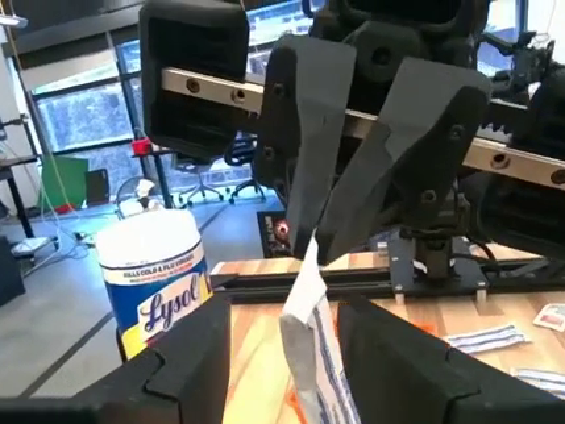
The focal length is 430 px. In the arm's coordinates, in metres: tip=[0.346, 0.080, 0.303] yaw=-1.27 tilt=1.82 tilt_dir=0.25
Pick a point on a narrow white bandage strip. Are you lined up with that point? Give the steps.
Narrow white bandage strip: at (320, 375)
Spot straight below the gripper: (301, 382)
Error right in the image ≈ 0.006 m
Error up in the image ≈ -0.002 m
Image right, in the arm's axes = (cos(yaw), sin(yaw)) = (cos(-1.27), sin(-1.27)) = (0.296, -0.955)
Image up, in the arm's axes = (-sin(yaw), cos(yaw)) = (0.955, 0.296)
Move = error right · image right + error up · image up = 0.006 · (0.296, -0.955) + (-0.002) · (0.955, 0.296) = (0.000, -0.006) m
New position = tip + move = (0.346, 0.080) + (0.000, -0.006) = (0.346, 0.074) m
Distance to move = √(0.000² + (-0.006)²) = 0.006 m
Lined up (within 0.02 m)? 0.006 < 0.02, so yes
